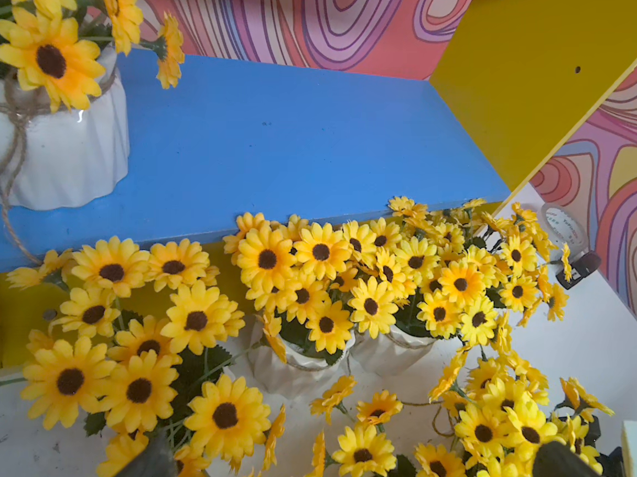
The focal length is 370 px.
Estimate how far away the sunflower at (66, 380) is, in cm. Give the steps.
Physical size ≈ 2.9 cm
Edges: (50, 349), (81, 408)
Size in the image = √((81 - 50)² + (408 - 349)²) = 67 px
Depth = focal length × physical size / size in the image = 370 × 2.9 / 67 = 16.0 cm
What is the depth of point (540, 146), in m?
0.40
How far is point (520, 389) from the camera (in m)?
0.27
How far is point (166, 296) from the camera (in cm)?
22.1
